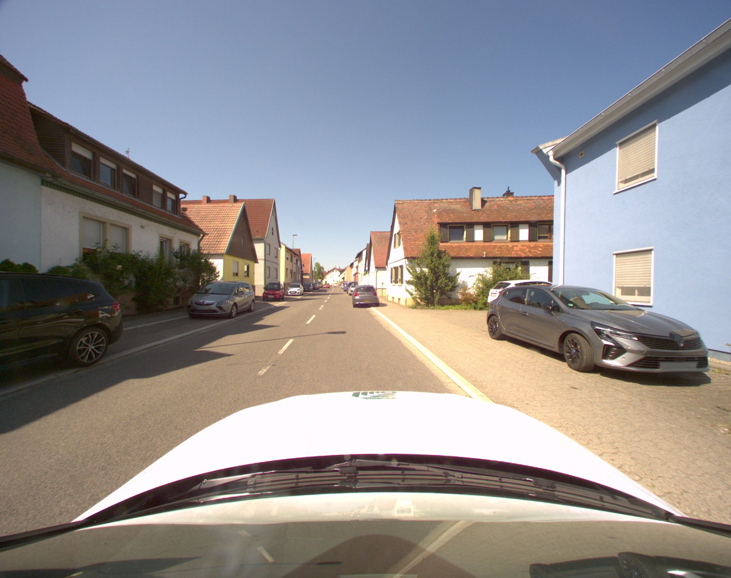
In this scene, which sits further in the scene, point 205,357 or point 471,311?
point 471,311

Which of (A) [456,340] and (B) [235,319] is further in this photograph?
(B) [235,319]

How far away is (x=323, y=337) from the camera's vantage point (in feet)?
24.7

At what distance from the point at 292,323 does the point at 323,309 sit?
17.3ft

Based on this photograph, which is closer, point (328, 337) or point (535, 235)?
point (328, 337)

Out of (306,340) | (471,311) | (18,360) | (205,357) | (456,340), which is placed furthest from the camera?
(471,311)

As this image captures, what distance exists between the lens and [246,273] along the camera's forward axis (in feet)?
85.0

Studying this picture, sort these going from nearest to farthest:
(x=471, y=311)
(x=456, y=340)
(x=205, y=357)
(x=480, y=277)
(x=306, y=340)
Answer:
(x=205, y=357), (x=456, y=340), (x=306, y=340), (x=471, y=311), (x=480, y=277)

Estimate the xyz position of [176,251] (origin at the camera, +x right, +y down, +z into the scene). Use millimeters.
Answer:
(-10565, -1946, 14923)

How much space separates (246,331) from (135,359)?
10.2 ft

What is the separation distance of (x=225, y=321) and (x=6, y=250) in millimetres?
5920

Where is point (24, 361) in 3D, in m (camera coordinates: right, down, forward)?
(-5.11, 1.08, 4.04)

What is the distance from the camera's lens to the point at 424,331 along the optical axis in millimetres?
8100

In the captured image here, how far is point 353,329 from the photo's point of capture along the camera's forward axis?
886 centimetres

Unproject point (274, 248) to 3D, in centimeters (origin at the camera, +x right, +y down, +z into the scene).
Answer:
(-1277, -509, 3635)

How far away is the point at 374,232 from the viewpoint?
113 ft

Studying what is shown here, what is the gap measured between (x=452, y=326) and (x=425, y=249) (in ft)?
28.8

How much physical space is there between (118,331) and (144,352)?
0.80 metres

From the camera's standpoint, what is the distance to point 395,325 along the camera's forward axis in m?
9.35

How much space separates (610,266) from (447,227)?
1143cm

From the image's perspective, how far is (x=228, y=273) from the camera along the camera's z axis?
70.8 ft

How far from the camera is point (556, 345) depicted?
503 cm

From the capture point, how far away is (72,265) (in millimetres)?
9263
